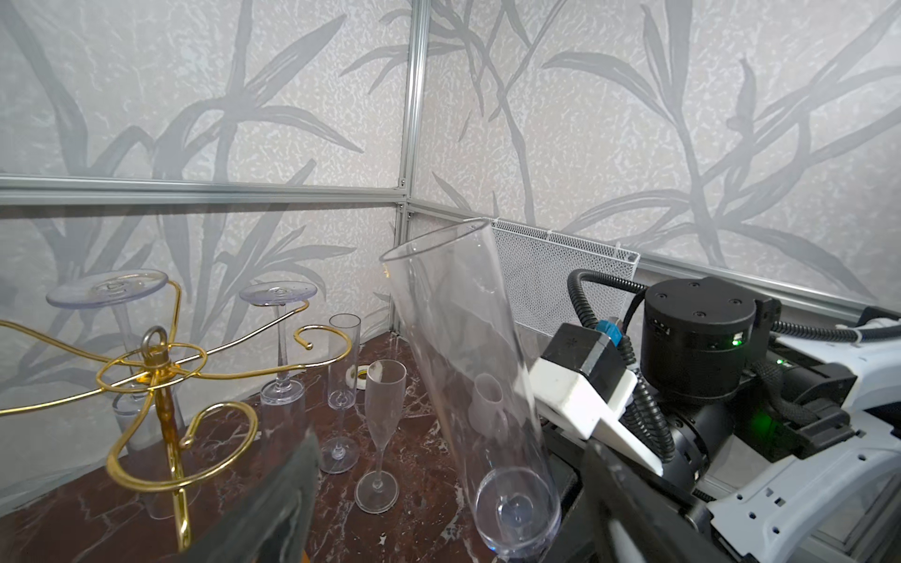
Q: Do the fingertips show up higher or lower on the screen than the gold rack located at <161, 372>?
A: The fingertips are lower in the camera image.
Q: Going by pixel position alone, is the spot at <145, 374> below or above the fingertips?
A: The spot at <145, 374> appears above the fingertips in the image.
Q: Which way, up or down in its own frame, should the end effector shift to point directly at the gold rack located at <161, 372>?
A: You'd move down.
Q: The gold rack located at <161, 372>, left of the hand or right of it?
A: Left.
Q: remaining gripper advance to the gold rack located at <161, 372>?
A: The gold rack located at <161, 372>: 10.6 centimeters.
